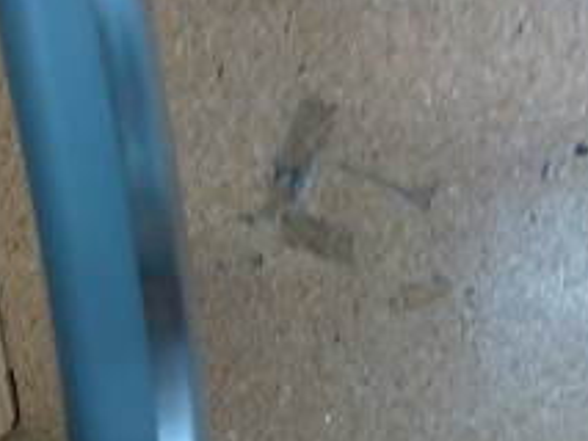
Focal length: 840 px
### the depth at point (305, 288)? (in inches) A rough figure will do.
Looks like 10 inches.

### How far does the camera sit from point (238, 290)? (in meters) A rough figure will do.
0.26 meters, roughly.

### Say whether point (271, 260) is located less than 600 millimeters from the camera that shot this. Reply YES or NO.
YES

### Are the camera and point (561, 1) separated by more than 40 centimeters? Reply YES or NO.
NO

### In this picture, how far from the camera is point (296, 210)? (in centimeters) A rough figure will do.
25 centimeters from the camera.

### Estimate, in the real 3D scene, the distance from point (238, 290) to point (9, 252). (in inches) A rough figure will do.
Looks like 3 inches.

